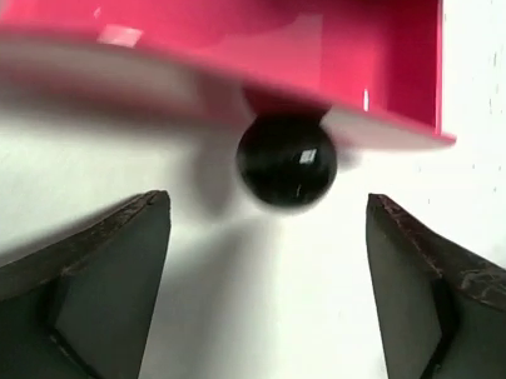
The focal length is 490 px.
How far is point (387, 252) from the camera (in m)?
0.116
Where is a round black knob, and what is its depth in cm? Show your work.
Location: (287, 153)
Edges: (237, 161), (336, 161)
Size in pixels = 336 - 237 = 99 px
Actual size ~ 2.9 cm
Depth = focal length * actual size / size in pixels = 490 * 2.9 / 99 = 14.4 cm
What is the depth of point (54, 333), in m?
0.078
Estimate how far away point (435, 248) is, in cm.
9.8
